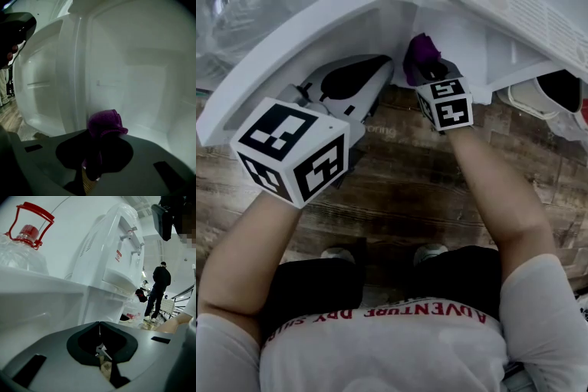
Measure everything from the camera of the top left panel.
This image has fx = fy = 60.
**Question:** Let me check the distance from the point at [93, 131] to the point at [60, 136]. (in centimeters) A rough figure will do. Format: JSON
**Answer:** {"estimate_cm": 5}

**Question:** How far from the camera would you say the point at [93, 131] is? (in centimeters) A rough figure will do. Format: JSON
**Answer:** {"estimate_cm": 9}

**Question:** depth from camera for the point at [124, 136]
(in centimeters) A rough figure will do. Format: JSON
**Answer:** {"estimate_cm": 6}

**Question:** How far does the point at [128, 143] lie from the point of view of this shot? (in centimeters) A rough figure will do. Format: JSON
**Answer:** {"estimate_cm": 5}

